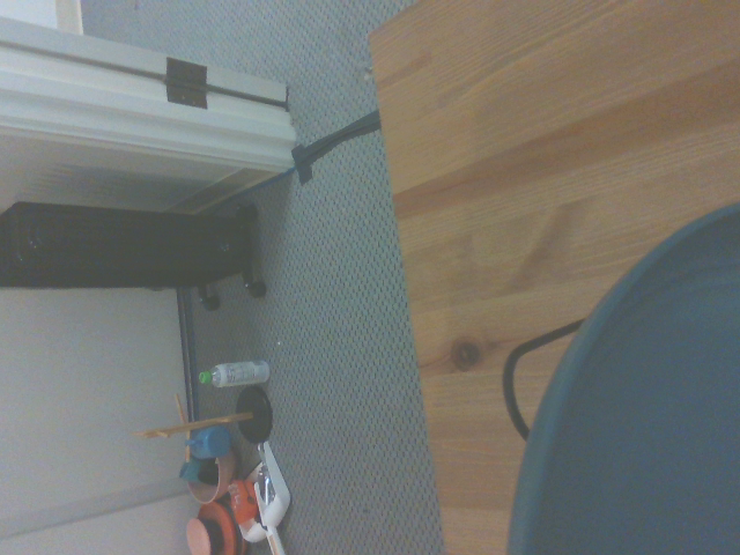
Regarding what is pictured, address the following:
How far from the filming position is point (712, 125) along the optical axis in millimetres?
341

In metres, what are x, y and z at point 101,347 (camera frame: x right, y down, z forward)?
(-0.679, 0.177, 1.785)

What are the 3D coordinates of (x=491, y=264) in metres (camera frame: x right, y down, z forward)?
(0.075, -0.008, 0.432)

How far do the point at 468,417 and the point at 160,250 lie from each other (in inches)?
45.84

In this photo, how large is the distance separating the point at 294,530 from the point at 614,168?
1332mm

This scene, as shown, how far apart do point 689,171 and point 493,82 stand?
0.454ft

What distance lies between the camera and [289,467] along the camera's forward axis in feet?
5.041

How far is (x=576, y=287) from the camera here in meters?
0.386

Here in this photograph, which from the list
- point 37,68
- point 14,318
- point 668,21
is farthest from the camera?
point 14,318

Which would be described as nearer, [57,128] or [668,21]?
[668,21]

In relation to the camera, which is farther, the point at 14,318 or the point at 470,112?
the point at 14,318

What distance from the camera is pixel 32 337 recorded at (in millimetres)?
1681

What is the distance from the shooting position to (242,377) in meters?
1.604

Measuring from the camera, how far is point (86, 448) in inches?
67.83

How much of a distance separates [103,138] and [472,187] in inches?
36.86

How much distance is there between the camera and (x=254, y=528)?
1.661 m

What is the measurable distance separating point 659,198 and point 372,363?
100.9 cm

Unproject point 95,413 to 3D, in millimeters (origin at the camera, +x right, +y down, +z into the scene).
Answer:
(-680, 337, 1751)

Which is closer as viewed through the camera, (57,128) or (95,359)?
(57,128)

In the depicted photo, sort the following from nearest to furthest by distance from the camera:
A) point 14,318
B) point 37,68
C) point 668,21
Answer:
point 668,21
point 37,68
point 14,318

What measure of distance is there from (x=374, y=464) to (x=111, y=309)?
871mm

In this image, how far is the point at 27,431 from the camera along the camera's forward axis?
64.56 inches

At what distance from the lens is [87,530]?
66.86 inches
